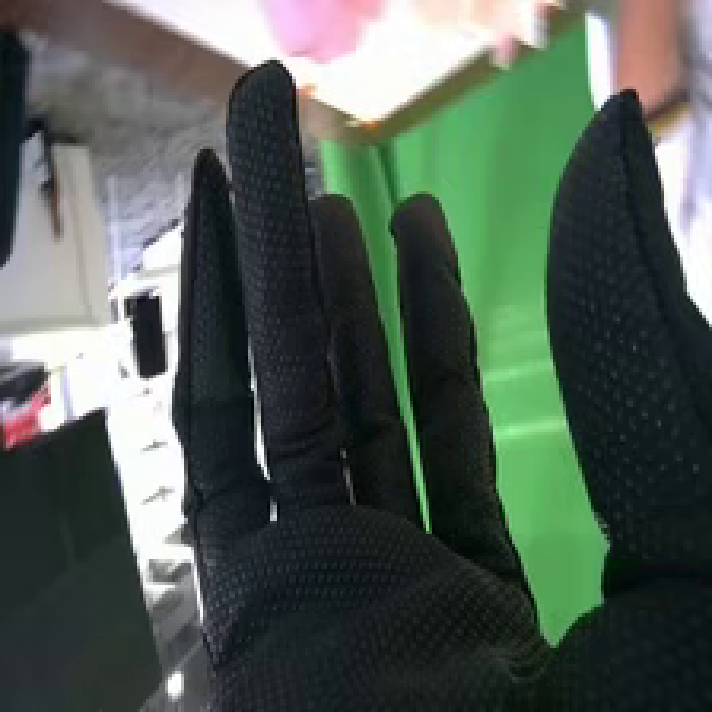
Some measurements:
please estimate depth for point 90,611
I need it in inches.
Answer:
26.5 inches
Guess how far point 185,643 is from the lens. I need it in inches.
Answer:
131.6 inches
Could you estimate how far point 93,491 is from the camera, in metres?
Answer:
0.705 metres
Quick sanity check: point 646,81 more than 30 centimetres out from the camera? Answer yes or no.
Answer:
yes
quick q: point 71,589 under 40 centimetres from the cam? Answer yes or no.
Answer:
no
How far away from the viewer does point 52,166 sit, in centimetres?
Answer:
168.7 centimetres
